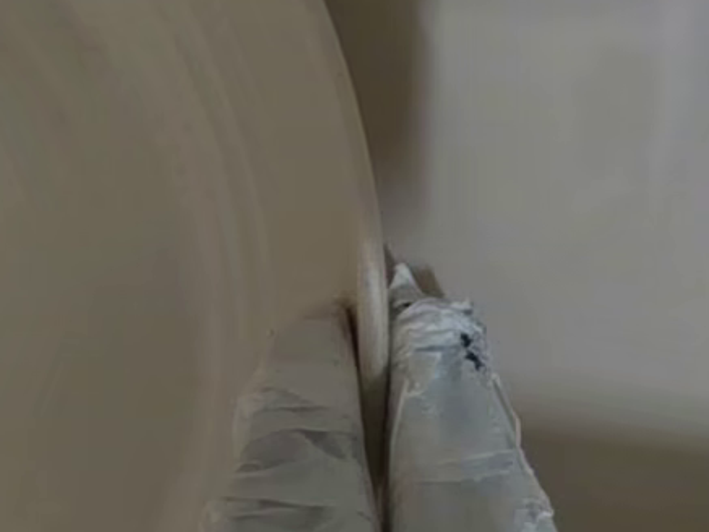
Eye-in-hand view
[request] The spot at pixel (34, 367) — depth (cm)? No need to be exact.
[reply] I'd estimate 18 cm.
[request] How far would I have to move to get from the spot at pixel (124, 354) to the spot at pixel (94, 132) in a straight line (cm)? No need to be exact.
[reply] roughly 4 cm
[request] What's the distance between the spot at pixel (26, 292) and the spot at pixel (127, 184) (cm)? No need to be exact.
[reply] Roughly 3 cm.
[request] The spot at pixel (124, 354) — depth (cm)? No need to be exact.
[reply] It's roughly 17 cm from the lens.
[request] the depth at the spot at pixel (127, 184) (cm)? No need to be exact.
[reply] It's about 17 cm away.
[request] If I drew a straight line from the spot at pixel (34, 367) to the spot at pixel (104, 219), how long would it be (cm)? No need to be exact.
[reply] Approximately 3 cm.
